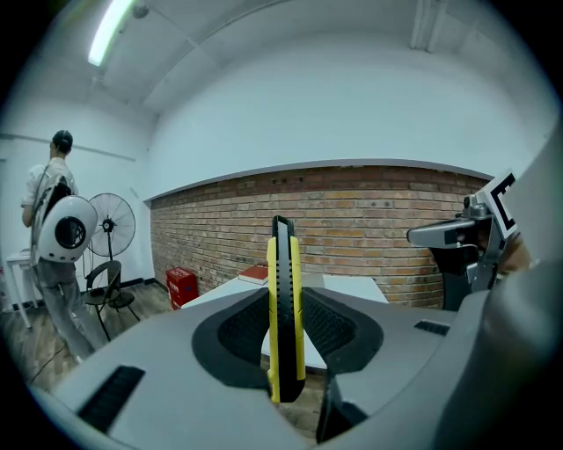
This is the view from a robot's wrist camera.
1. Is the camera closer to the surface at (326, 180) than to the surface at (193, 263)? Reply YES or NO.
YES.
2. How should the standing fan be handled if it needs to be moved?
Switch it off first, then carry it upright by its pole, keeping fingers away from the blades.
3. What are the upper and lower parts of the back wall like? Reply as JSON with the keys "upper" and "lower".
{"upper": "plain white", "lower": "exposed brick"}
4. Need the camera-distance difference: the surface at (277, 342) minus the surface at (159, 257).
-57 inches.
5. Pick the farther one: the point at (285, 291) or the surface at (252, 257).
The surface at (252, 257).
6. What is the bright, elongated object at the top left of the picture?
It is a tube-shaped ceiling light that is switched on.
